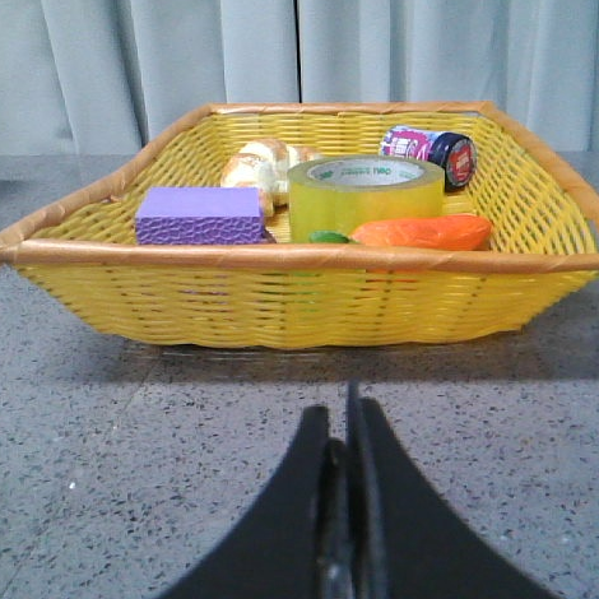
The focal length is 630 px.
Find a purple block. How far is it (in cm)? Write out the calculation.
Pixel: (200, 216)
Endpoints: (137, 216), (263, 216)
Span in the image = 263 − 137 = 126 px
Real span ≈ 6.0 cm
Depth = focal length × real span ÷ span in the image = 630 × 6.0 ÷ 126 = 30.0 cm
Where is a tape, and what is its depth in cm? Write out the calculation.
Pixel: (366, 196)
Endpoints: (289, 204), (443, 177)
Span in the image = √((443 − 289)² + (204 − 177)²) = 156 px
Real span ≈ 10.5 cm
Depth = focal length × real span ÷ span in the image = 630 × 10.5 ÷ 156 = 42.4 cm
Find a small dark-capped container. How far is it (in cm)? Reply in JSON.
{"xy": [433, 149], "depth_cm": 53.4}
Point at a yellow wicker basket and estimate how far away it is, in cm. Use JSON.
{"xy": [309, 295], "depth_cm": 27.9}
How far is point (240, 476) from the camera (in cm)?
24.4
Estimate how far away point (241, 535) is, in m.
0.074
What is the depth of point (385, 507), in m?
0.078
